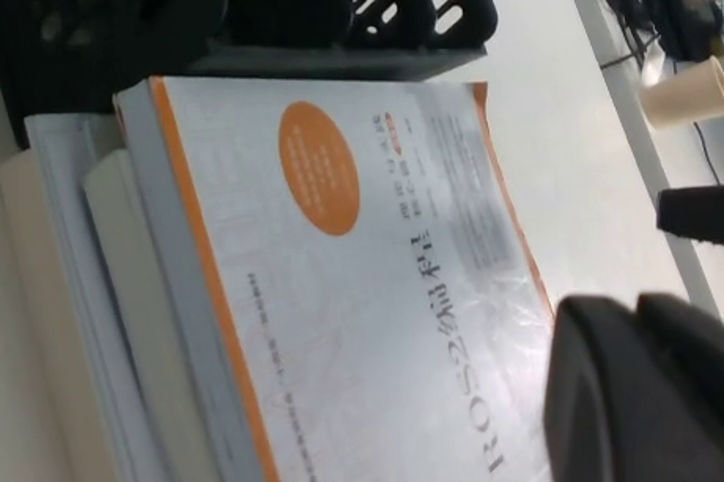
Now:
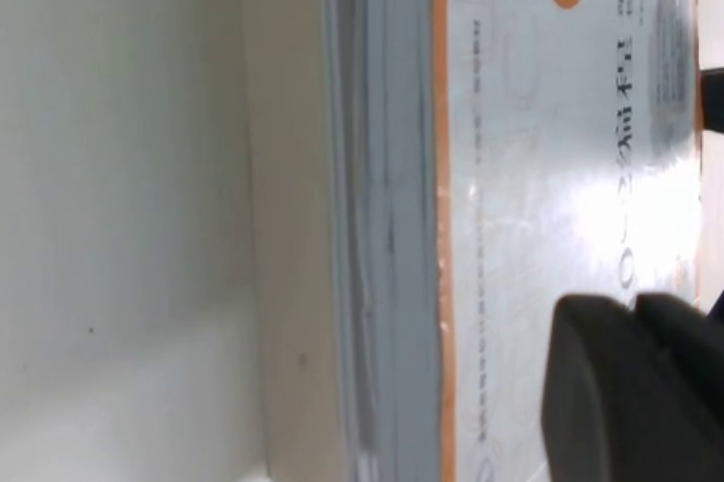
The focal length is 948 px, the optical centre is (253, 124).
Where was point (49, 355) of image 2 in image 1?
out of view
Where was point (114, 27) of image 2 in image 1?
out of view
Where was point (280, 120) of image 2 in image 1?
[78, 405]
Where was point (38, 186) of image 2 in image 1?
out of view
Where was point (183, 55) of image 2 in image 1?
out of view
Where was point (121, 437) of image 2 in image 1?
out of view
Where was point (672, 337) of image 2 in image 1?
on the gripper
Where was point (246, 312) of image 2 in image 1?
out of view
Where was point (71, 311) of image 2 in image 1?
out of view
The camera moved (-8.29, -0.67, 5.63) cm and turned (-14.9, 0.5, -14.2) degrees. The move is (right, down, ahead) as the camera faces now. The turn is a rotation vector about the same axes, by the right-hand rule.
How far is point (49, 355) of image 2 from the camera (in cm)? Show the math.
Match in image 1: out of view, so can't triangulate
Depth ~ 22.8 cm
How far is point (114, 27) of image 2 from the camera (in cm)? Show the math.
Match in image 1: out of view, so can't triangulate
Depth ~ 24.9 cm
